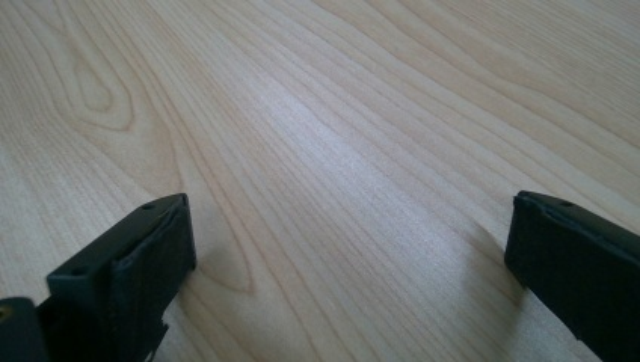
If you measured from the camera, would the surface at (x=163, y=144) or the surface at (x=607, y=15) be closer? The surface at (x=163, y=144).
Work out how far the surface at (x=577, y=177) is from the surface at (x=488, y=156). 3.1 centimeters.
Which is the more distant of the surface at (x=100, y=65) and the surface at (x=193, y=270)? The surface at (x=100, y=65).
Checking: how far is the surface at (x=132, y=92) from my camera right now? 12.6 centimeters.
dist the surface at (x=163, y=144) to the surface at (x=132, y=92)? 2.9 centimeters.
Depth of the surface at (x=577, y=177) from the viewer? 11.4 centimeters.
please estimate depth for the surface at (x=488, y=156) 11.6 centimeters.
